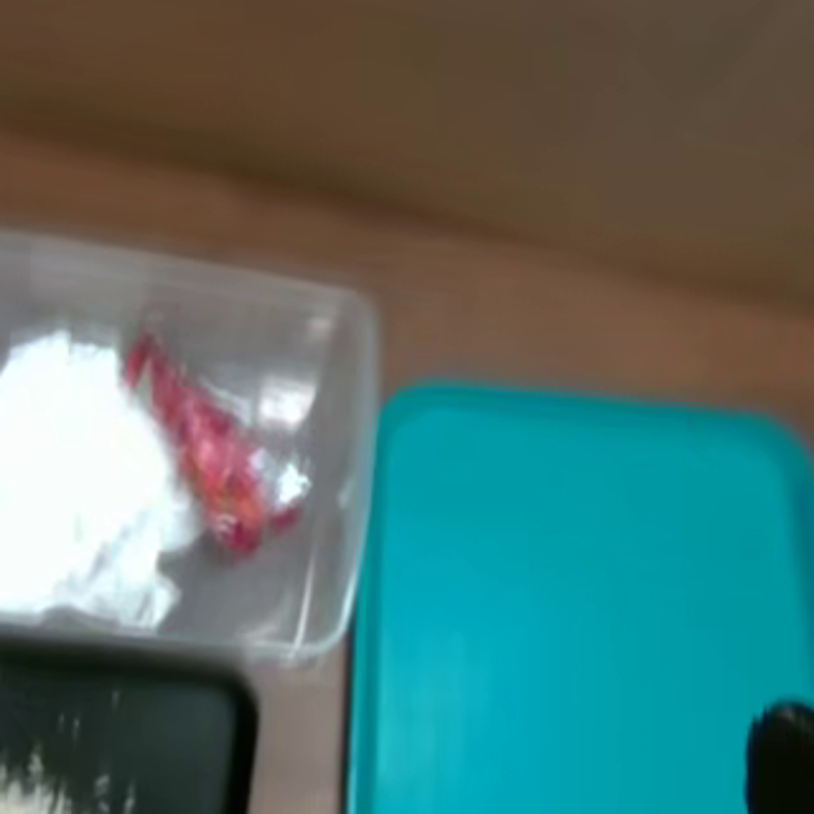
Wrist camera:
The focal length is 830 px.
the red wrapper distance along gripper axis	33.8 cm
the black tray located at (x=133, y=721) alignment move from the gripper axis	left by 12.1 cm, down by 25.5 cm
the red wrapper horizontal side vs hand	left
